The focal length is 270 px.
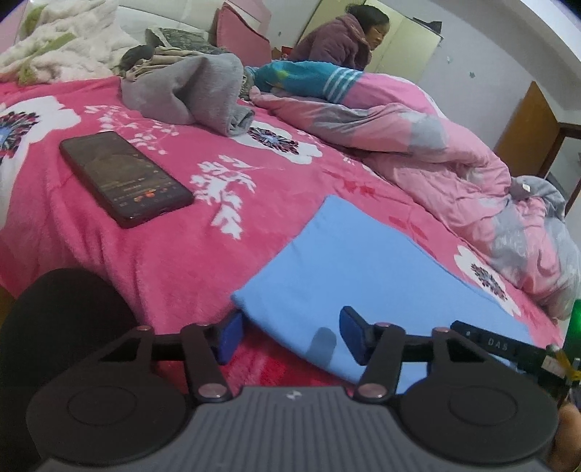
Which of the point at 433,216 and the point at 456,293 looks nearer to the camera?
the point at 456,293

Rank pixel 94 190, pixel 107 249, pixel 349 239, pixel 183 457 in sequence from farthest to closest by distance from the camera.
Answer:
1. pixel 349 239
2. pixel 94 190
3. pixel 107 249
4. pixel 183 457

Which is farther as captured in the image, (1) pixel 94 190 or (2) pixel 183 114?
(2) pixel 183 114

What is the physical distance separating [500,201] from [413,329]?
2.840ft

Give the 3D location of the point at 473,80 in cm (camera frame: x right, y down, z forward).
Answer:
(178.8, -167.1, 183.4)

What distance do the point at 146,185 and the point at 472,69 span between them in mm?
3025

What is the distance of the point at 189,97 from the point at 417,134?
636 millimetres

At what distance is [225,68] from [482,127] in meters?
2.716

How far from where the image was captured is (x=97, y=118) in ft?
0.853

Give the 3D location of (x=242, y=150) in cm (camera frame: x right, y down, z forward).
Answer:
(-7.9, -15.6, 40.5)

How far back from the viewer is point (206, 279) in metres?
0.166

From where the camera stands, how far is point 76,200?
161 millimetres

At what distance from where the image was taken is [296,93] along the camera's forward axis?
81.3cm

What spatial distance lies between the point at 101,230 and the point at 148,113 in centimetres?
30.4

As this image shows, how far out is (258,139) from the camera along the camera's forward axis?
514 millimetres

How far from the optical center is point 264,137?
1.768 ft

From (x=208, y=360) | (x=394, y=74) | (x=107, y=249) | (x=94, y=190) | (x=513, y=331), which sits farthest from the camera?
(x=394, y=74)

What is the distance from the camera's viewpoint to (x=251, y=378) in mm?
143

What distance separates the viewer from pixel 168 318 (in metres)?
0.140

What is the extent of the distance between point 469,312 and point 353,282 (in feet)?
0.681

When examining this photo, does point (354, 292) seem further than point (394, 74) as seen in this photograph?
No

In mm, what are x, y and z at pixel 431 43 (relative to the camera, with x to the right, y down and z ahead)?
(1151, -1713, 1538)

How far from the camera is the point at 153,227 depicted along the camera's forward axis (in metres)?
0.172
